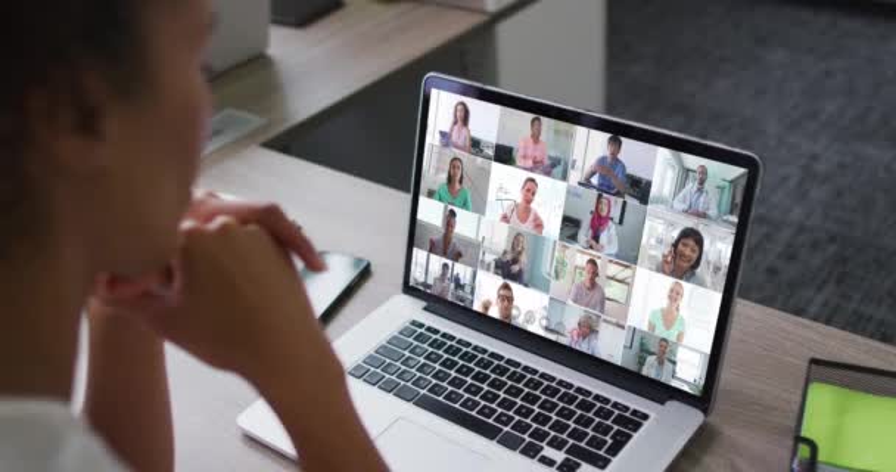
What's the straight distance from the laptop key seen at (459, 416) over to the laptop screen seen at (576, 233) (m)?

Somewhere around 0.21 m.

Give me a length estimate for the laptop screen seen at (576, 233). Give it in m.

Best guess, 0.31 m.

